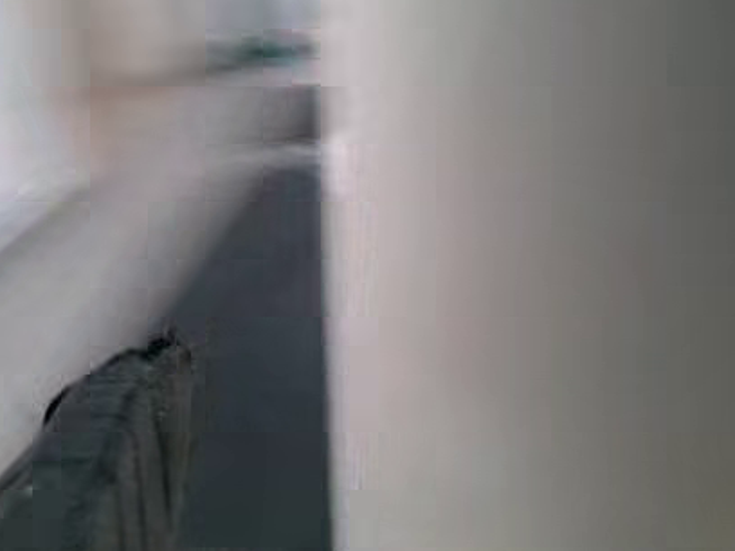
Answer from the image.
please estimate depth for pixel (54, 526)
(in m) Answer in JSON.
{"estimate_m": 0.065}
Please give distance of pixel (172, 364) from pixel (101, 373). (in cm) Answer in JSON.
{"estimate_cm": 1.0}
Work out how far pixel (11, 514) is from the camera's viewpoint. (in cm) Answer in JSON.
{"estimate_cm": 6.6}
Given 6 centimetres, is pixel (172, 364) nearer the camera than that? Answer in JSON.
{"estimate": false}
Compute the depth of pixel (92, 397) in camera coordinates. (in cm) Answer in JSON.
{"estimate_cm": 8.3}
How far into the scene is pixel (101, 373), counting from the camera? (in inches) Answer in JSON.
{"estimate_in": 3.5}
